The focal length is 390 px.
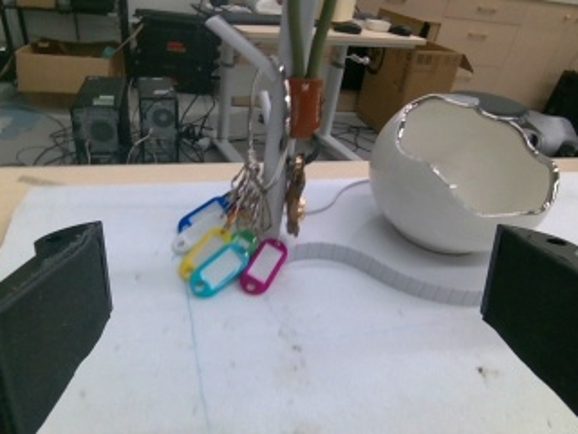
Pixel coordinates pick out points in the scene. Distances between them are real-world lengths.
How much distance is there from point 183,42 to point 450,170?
244.6 centimetres

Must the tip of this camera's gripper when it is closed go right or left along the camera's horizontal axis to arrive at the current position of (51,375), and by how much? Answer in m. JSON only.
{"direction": "left", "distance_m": 0.040}

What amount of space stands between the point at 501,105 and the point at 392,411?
5.564 ft

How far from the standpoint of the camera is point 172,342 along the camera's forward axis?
23.1cm

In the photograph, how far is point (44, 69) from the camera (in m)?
2.02

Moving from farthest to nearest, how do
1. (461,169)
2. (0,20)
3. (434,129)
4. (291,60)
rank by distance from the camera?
(0,20) > (461,169) > (434,129) > (291,60)

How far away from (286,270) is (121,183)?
0.706ft

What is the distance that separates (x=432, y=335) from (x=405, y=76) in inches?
84.22

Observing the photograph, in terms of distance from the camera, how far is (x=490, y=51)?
2715 mm

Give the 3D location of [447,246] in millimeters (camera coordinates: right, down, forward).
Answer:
(118, 23, 306)

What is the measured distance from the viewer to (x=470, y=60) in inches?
106.78

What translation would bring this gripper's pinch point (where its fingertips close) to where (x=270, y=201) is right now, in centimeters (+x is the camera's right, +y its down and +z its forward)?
(-1.5, -1.9, 18.0)

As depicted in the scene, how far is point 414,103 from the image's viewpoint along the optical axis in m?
0.32

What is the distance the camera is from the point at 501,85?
2.88 meters

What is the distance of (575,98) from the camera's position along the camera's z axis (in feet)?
8.87

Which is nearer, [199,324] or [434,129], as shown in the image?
[199,324]

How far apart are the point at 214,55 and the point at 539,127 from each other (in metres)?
1.93

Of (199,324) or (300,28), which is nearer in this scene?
(300,28)

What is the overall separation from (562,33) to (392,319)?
10.971 feet

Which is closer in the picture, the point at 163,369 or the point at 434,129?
the point at 163,369

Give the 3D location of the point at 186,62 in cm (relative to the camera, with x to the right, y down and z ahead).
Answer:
(-66.5, -100.2, 249.3)

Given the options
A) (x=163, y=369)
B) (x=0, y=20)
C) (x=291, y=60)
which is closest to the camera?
(x=163, y=369)

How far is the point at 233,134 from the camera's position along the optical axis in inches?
83.99

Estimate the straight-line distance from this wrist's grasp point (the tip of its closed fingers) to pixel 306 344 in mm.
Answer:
151

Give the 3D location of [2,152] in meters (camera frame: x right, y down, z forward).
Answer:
(-1.309, -0.294, 1.679)

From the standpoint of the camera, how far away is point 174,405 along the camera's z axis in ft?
0.65

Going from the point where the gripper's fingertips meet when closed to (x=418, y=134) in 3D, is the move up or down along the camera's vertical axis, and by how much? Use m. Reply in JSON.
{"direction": "up", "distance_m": 0.077}
